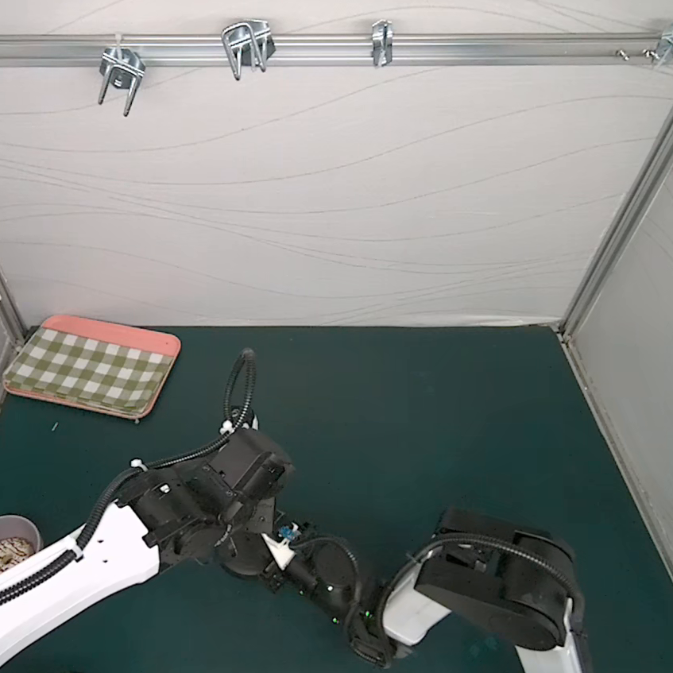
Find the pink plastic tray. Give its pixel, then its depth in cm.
(91, 330), 123.2 cm
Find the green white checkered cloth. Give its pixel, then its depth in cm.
(73, 369), 116.2 cm
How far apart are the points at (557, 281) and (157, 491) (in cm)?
100.6
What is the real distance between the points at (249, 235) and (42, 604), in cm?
81.3
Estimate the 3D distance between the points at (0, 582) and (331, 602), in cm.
41.5
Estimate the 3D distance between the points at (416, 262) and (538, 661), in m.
0.784
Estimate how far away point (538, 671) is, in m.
0.590
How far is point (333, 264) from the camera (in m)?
1.166
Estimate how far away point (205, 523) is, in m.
0.520
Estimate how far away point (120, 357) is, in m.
1.180
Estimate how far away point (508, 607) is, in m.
0.511
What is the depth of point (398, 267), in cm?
118.3
